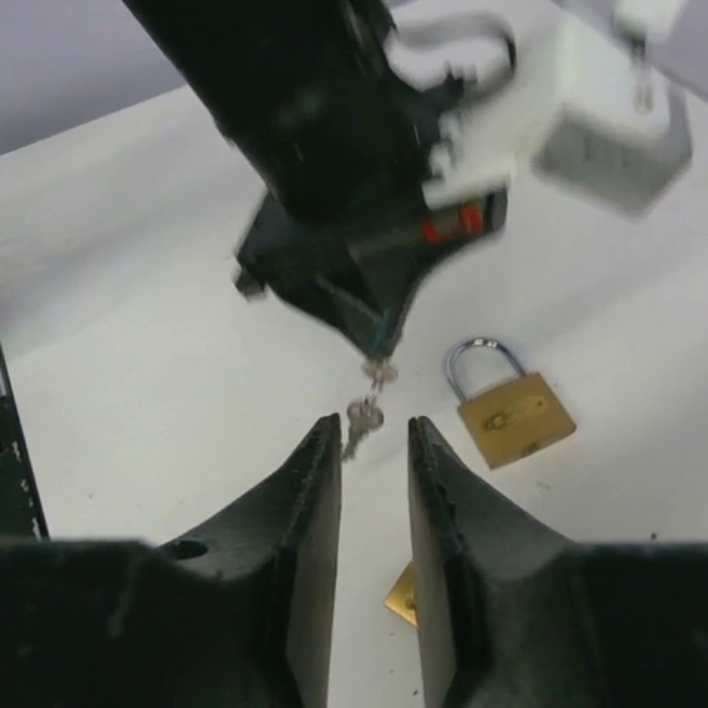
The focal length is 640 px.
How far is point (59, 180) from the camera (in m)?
0.65
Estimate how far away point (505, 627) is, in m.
0.05
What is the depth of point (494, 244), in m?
0.55
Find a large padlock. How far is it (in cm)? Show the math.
Pixel: (514, 416)
Opposite edges: (462, 419), (540, 375)
Apparent size = √((540 - 462)² + (419 - 375)²) = 90 px
True size ≈ 6.6 cm
Distance from the camera = focal length · true size / apparent size = 640 · 6.6 / 90 = 46.9 cm
